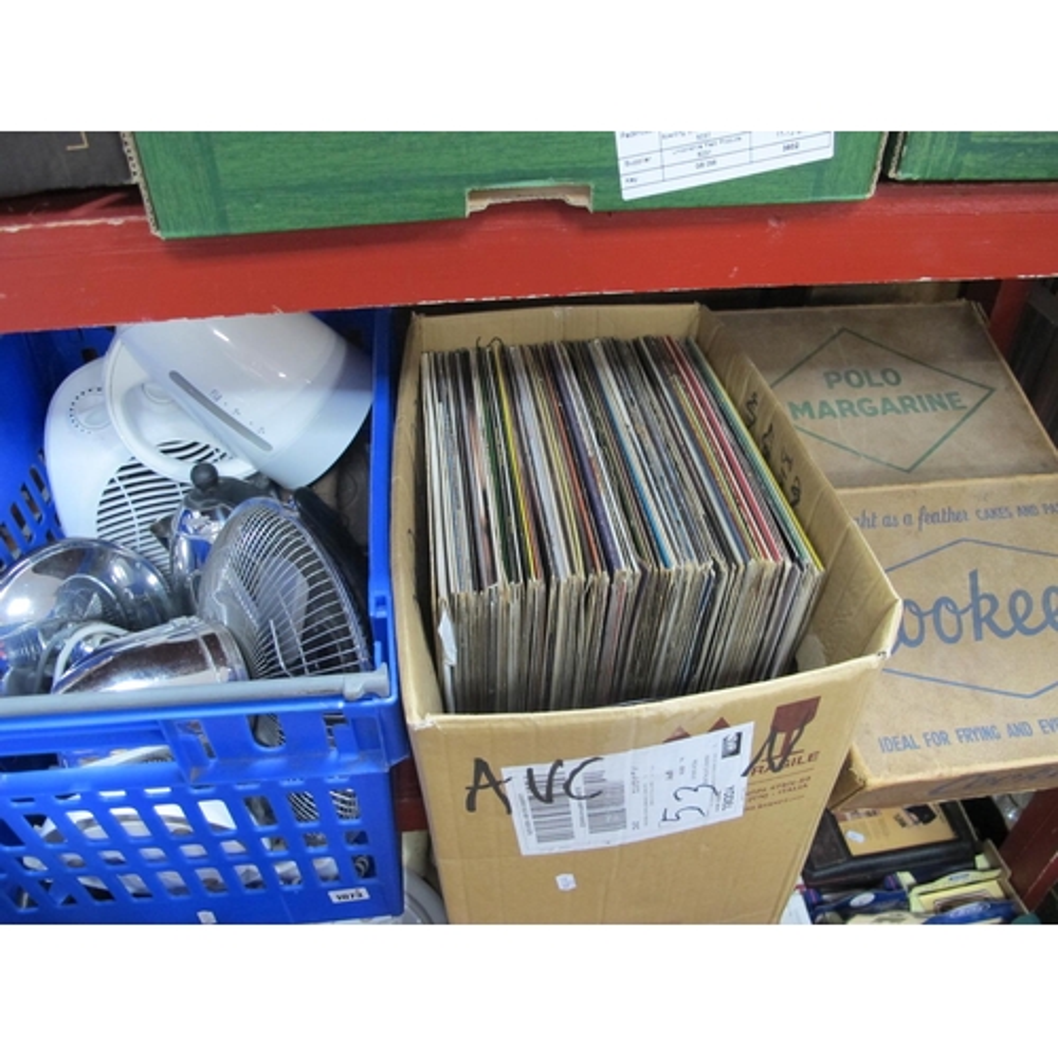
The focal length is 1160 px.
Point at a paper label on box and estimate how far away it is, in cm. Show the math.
Position in the image: (631, 794)
Edges: (513, 817), (748, 769)
Size in the image = sqrt((748 - 513)**2 + (817 - 769)**2) = 240 px
Real size ~ 16.8 cm
Depth = focal length * real size / size in the image = 1160 * 16.8 / 240 = 81.2 cm
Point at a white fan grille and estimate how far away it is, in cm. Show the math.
Position in the image: (144, 502)
Edges: (115, 542), (191, 443)
Size in the image = sqrt((191 - 115)**2 + (542 - 443)**2) = 125 px
Real size ~ 11.6 cm
Depth = focal length * real size / size in the image = 1160 * 11.6 / 125 = 107.6 cm
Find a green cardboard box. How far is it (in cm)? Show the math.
Position in the image: (472, 176)
Edges: (142, 183), (879, 163)
Size in the image = sqrt((879 - 142)**2 + (183 - 163)**2) = 737 px
Real size ~ 47.1 cm
Depth = focal length * real size / size in the image = 1160 * 47.1 / 737 = 74.1 cm
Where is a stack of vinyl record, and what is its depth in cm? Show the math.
Position in the image: (604, 527)
Edges: (426, 371), (773, 676)
Size in the image = sqrt((773 - 426)**2 + (676 - 371)**2) = 462 px
Real size ~ 34.7 cm
Depth = focal length * real size / size in the image = 1160 * 34.7 / 462 = 87.1 cm
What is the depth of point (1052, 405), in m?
1.174
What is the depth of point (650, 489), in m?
0.875
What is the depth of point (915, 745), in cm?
89.7
